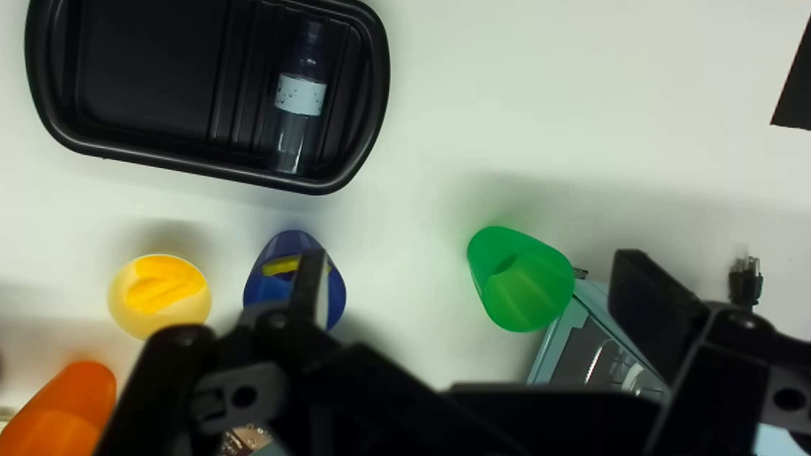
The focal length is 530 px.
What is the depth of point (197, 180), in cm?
43.6
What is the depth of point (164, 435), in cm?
8.3
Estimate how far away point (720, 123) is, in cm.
48.4
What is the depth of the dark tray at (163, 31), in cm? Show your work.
Real span ≈ 25.7 cm
Edges: (26, 33), (387, 97)
Span in pixels = √((387 - 26)² + (97 - 33)²) = 367 px
Distance = focal length · real span / span in pixels = 530 · 25.7 / 367 = 37.1 cm
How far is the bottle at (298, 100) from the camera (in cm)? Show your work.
Real span ≈ 11.9 cm
Edges: (287, 173), (312, 21)
Span in pixels = √((312 - 287)² + (173 - 21)²) = 154 px
Distance = focal length · real span / span in pixels = 530 · 11.9 / 154 = 41.0 cm
